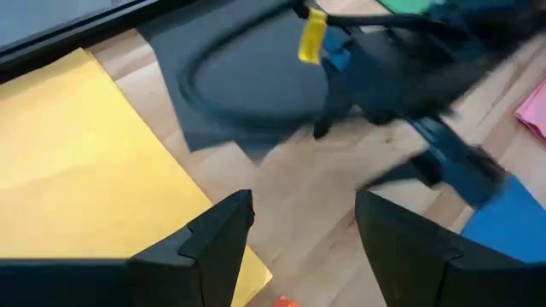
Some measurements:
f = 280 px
far object the spot at (x=69, y=126) vs the spot at (x=494, y=130)	The spot at (x=494, y=130)
camera-to-spot at (x=66, y=234) distance	9 inches
the spot at (x=494, y=130)–the spot at (x=183, y=44) distance	16 inches
depth diff the spot at (x=183, y=44) - the spot at (x=192, y=232)	10 inches
3D dist the spot at (x=69, y=126) to the spot at (x=66, y=234)	4 inches
direct distance the spot at (x=454, y=228)–the spot at (x=258, y=162)	9 inches
